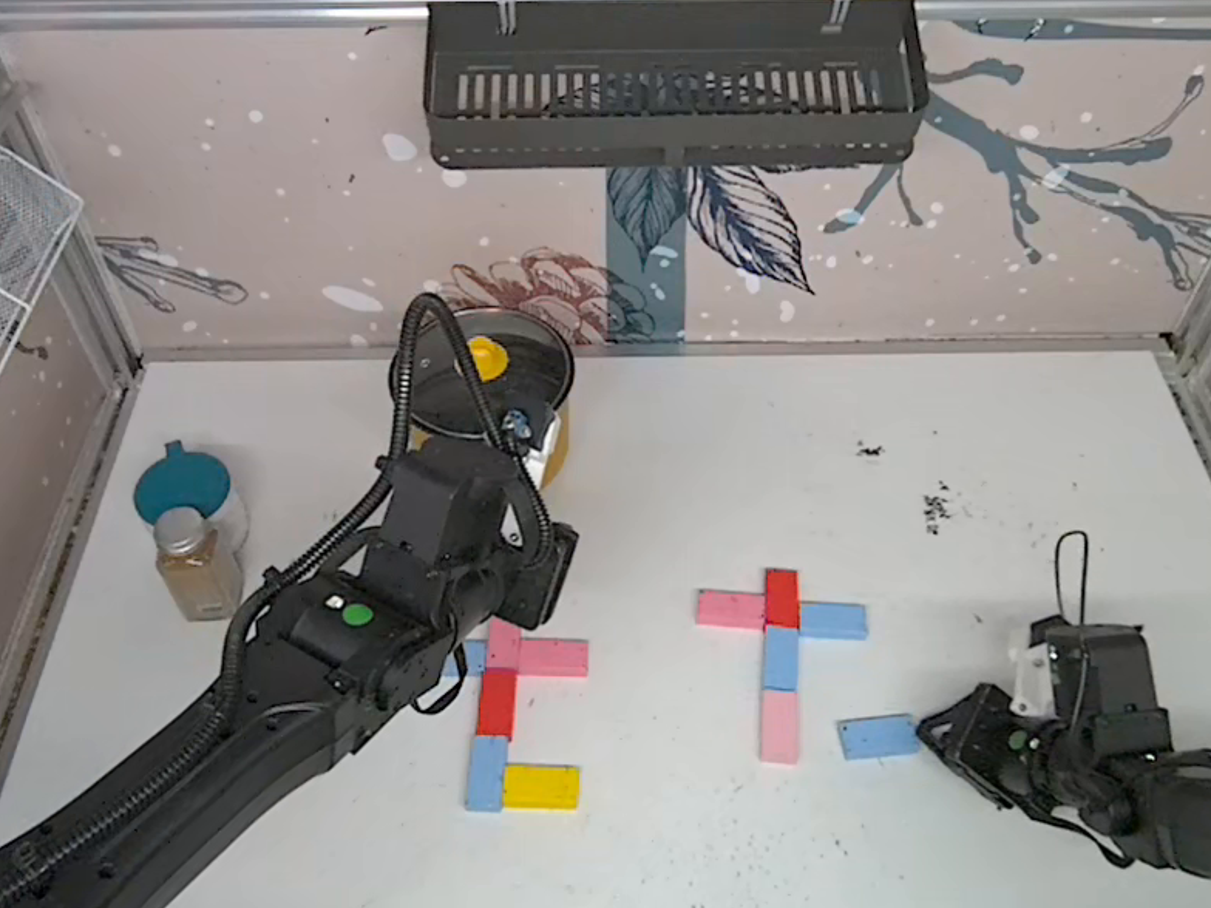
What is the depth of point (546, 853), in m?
0.888
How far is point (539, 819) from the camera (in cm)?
90.2
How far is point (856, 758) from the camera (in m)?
0.924
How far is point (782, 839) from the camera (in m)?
0.888
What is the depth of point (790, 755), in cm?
93.0
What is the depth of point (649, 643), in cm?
99.4
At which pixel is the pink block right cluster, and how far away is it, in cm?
(714, 607), 101.5 cm
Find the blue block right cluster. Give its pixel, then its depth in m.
(850, 623), 1.000 m
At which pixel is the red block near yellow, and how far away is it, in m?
(782, 603), 1.019 m
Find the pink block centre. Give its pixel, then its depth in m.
(539, 653), 0.980 m
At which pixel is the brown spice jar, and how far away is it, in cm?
(200, 556), 96.3 cm
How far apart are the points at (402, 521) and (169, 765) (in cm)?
18.0
